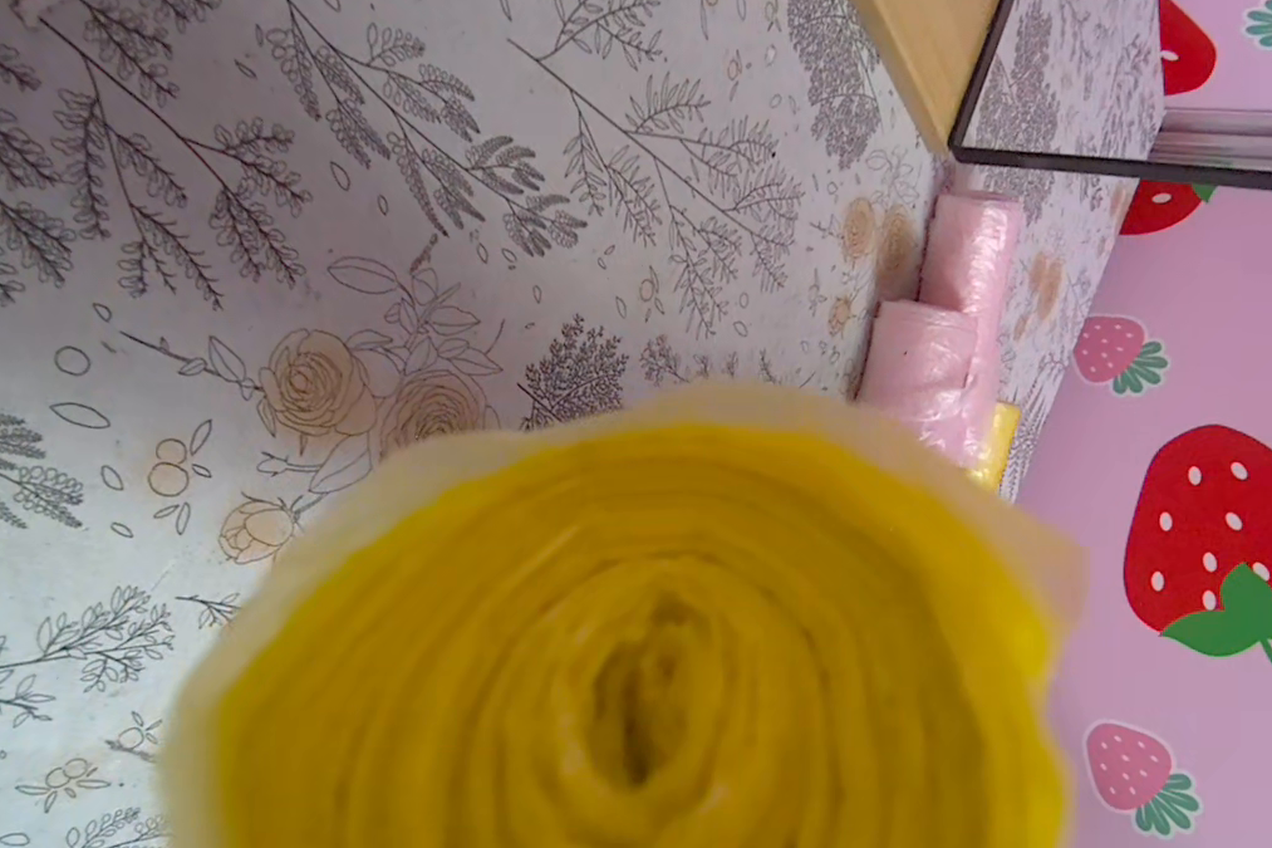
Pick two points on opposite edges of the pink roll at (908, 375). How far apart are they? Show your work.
True span ≈ 5.2 cm
Opposite edges: (864, 365), (965, 388)
Apparent span = √((965 - 864)² + (388 - 365)²) = 104 px
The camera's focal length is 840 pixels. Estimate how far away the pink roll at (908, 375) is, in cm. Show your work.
Distance = focal length × true span / apparent span = 840 × 5.2 / 104 = 42.0 cm
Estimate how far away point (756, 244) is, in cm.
34.9
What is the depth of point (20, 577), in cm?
18.4
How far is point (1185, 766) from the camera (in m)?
0.668
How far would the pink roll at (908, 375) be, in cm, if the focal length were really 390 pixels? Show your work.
Distance = focal length × true span / apparent span = 390 × 5.2 / 104 = 19.5 cm
